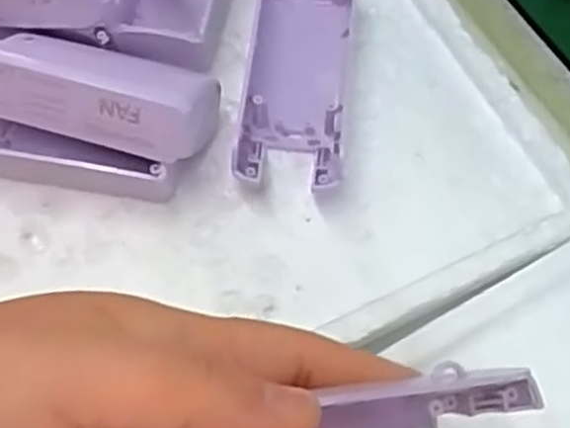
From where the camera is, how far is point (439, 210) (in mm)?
309

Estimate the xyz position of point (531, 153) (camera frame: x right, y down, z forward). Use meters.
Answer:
(0.102, -0.025, 0.316)

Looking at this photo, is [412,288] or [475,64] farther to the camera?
[475,64]

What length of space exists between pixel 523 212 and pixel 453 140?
0.135 feet

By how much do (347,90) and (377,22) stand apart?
0.045 metres

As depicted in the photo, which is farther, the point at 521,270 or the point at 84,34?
the point at 84,34

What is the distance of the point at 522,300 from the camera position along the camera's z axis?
28.2 centimetres

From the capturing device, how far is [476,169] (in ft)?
1.047

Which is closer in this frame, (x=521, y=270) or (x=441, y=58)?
(x=521, y=270)

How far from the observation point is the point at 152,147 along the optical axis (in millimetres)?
287

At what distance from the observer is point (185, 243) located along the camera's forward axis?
30.6 cm

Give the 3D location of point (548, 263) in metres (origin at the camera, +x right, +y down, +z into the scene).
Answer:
(0.097, 0.018, 0.286)

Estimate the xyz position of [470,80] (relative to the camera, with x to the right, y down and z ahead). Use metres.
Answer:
(0.081, -0.058, 0.331)

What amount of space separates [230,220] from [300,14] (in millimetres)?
110

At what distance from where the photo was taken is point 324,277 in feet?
0.973

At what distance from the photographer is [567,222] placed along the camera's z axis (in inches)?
11.68

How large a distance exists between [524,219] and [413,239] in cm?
4.5

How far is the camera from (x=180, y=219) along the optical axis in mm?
310

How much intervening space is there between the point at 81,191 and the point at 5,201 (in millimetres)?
31

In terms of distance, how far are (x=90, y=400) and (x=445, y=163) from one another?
0.645ft

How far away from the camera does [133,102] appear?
11.12 inches
